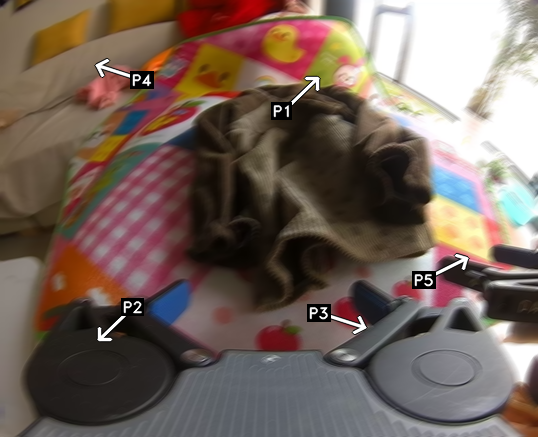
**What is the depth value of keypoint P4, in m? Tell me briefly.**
0.847 m, roughly.

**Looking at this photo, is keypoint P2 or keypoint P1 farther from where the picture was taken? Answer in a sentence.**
My answer is keypoint P1.

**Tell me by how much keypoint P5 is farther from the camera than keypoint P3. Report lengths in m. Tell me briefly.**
by 0.048 m

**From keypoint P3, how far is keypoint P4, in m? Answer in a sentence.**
That's roughly 1.448 m.

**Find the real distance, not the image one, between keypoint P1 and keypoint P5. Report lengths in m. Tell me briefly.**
Around 0.643 m, point to point.

